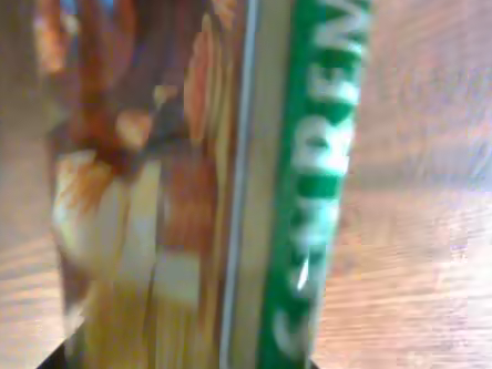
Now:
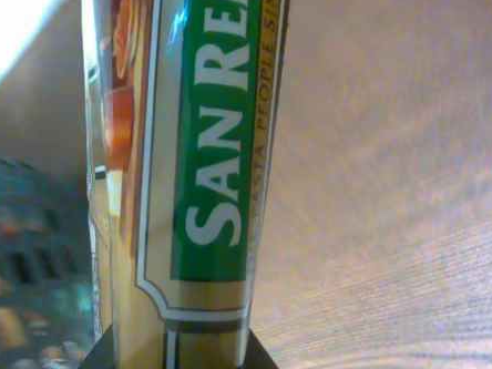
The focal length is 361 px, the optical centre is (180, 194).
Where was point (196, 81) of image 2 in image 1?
moved
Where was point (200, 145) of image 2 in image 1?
moved
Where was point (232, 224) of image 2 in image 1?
moved
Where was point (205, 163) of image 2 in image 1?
moved
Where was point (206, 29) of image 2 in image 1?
moved
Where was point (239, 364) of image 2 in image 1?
on the gripper
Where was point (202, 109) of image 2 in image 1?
moved
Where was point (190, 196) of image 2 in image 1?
moved
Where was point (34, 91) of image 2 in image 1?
out of view
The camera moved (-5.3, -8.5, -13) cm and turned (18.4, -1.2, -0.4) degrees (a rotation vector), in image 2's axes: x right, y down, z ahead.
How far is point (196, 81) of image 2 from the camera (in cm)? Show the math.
Same point in image 1: it moved, so can't triangulate
Depth ≈ 5.8 cm
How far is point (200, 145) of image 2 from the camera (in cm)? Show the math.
Same point in image 1: it moved, so can't triangulate
Depth ≈ 5.8 cm
